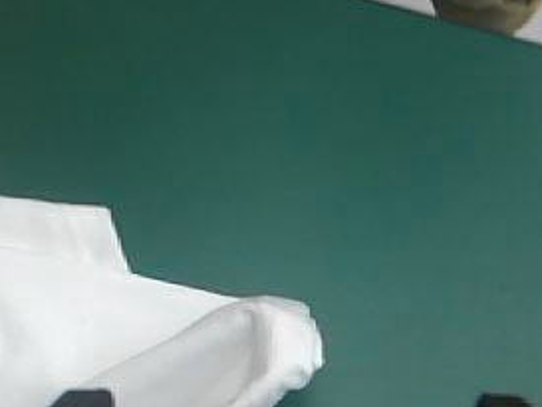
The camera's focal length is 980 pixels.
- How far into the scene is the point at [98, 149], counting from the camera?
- Approx. 47.6 centimeters
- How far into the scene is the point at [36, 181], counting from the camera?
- Approx. 46.8 centimeters
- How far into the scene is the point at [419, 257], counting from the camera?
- Approx. 45.4 centimeters
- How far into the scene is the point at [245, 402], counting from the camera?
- Approx. 37.5 centimeters
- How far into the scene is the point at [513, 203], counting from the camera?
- Approx. 46.6 centimeters
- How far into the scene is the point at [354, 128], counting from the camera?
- Approx. 48.3 centimeters
